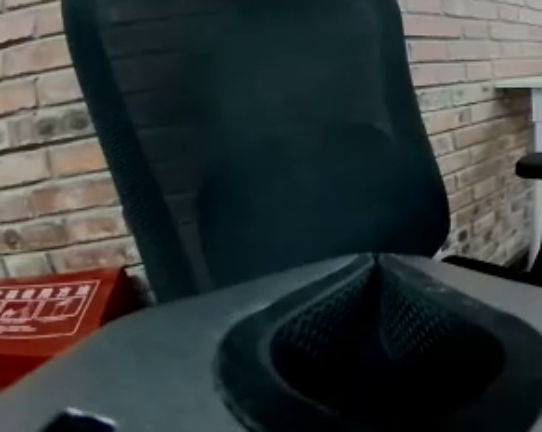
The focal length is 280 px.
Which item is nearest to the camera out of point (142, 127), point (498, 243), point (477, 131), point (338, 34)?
point (142, 127)

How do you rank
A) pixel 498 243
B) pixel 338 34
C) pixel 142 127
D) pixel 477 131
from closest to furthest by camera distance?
pixel 142 127, pixel 338 34, pixel 477 131, pixel 498 243

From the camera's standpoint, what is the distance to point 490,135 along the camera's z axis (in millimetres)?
645

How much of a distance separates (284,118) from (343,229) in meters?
0.18

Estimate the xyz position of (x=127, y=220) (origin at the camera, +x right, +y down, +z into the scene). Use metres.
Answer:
(-0.151, 0.010, 0.313)

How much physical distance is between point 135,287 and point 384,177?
0.54m

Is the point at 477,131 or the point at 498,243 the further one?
the point at 498,243

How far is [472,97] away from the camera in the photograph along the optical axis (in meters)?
0.59

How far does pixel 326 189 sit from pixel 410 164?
0.16m

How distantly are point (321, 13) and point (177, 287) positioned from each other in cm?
44.4

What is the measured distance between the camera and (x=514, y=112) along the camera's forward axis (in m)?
0.64

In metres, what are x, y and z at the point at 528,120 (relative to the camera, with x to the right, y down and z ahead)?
(0.875, -0.283, 0.659)

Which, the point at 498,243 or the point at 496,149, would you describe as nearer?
the point at 496,149

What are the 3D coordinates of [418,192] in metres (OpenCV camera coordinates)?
(0.243, -0.029, 0.433)

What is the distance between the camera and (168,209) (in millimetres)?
333

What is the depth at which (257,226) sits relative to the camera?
367mm

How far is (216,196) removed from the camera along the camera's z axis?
0.35 metres

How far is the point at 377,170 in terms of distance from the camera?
41.4cm

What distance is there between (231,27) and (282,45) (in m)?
0.08

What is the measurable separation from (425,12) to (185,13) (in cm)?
56.8

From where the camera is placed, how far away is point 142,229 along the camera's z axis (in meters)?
0.32

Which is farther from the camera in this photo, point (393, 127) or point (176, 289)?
point (393, 127)

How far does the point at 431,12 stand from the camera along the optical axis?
0.49 metres
